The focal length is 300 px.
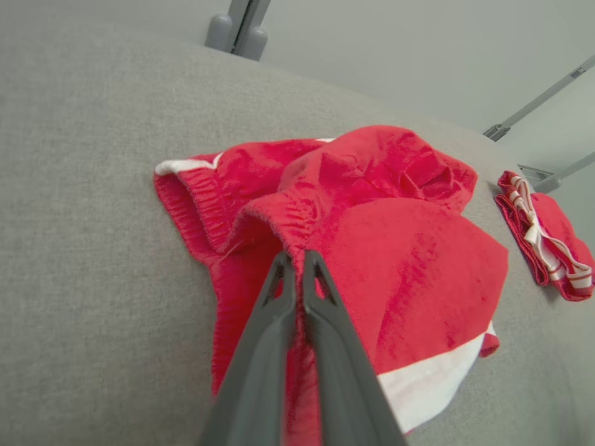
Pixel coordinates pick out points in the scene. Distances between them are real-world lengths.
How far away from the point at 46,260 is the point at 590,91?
5.017ft

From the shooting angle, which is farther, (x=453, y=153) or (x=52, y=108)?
(x=453, y=153)

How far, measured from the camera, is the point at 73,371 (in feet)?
0.43

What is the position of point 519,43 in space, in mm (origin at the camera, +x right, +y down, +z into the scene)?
(592, -481, 788)

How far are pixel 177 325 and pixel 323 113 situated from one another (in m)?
0.26

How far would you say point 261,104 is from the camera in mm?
286

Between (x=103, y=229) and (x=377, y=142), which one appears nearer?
(x=103, y=229)

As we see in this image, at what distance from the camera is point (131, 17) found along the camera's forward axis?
1.742ft

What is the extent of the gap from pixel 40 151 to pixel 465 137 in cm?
54.9

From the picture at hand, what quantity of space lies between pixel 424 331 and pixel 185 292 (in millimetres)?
142

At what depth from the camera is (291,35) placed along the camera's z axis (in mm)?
636

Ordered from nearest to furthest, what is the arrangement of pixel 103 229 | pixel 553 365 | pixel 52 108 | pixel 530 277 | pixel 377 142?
pixel 103 229
pixel 52 108
pixel 377 142
pixel 553 365
pixel 530 277

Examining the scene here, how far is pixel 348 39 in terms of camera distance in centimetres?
67.2

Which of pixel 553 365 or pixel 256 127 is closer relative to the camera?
pixel 256 127

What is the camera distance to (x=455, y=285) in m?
0.20

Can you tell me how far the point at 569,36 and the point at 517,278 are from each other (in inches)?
35.23

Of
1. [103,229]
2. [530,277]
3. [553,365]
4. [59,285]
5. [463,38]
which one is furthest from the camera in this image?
[463,38]

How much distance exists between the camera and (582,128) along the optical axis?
108.3 cm

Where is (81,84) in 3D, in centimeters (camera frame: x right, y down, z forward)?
(-14.8, -9.5, 21.0)

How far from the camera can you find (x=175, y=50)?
0.914ft

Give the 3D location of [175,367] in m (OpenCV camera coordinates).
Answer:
(-0.060, 0.071, 0.148)

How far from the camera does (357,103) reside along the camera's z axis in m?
0.38

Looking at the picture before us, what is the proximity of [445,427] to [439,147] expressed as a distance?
13.40 inches
